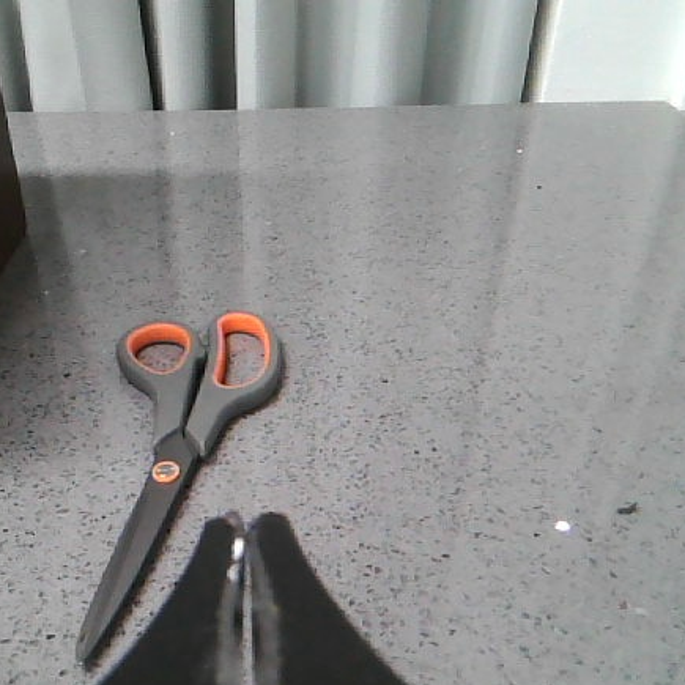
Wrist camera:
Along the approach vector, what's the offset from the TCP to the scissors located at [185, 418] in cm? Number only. 19.7
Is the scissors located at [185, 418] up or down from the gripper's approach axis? down
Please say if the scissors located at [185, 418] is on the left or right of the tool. left
